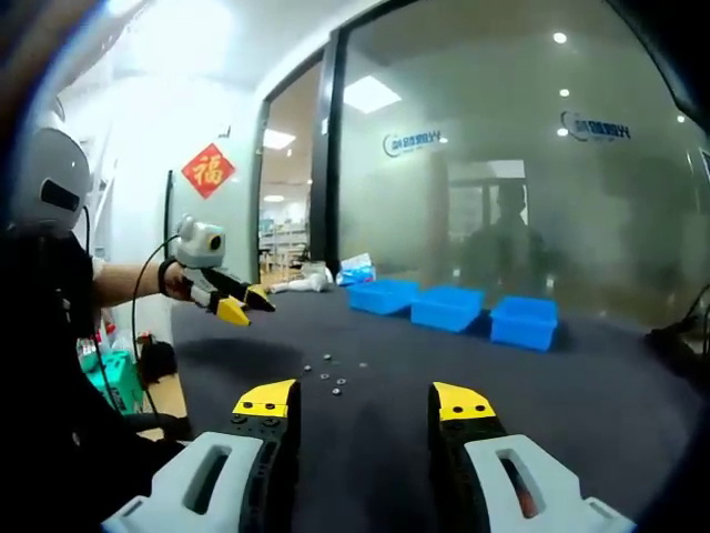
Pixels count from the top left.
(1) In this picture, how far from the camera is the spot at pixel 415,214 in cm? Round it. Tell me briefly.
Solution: That's 76 cm.
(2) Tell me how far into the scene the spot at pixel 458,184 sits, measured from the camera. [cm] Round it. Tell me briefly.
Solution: It's about 64 cm away.
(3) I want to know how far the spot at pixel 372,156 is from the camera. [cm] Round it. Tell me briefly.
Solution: Roughly 85 cm.
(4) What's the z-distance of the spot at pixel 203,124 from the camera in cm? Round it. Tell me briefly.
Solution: I'd say 121 cm.
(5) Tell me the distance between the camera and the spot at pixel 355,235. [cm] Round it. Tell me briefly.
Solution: Close to 96 cm.
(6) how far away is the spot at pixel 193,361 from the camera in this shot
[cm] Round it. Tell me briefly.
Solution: Looks like 25 cm.
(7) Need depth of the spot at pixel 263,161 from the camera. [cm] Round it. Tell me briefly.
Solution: It's roughly 162 cm from the lens.
